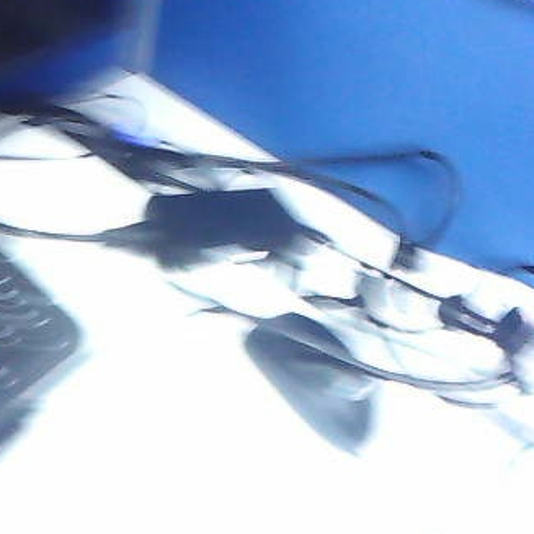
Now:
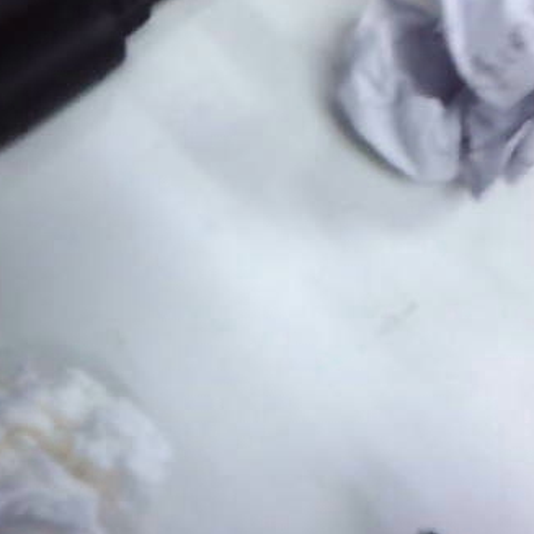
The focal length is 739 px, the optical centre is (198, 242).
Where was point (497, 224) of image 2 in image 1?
[191, 464]
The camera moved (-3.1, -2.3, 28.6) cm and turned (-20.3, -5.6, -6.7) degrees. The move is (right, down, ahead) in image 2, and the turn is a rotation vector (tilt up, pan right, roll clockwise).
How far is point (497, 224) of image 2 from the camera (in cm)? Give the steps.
In image 1: (191, 464)
Lens distortion: small
Corrected for the turn = (191, 464) rotated by (20.3, 5.6, 6.7) degrees = (253, 198)
Disparity in x = 253 - 497 = -244 px
Pixels from centre = 253 - 198 = 55 px
Depth = (focal length · move right - pixels from centre · move ahead) / disparity = (739 · (-3.1) - 55 · 28.6) / (-244) = (-2290.9 - 1573) / (-244) = -3863.9 / (-244) = 15.8 cm
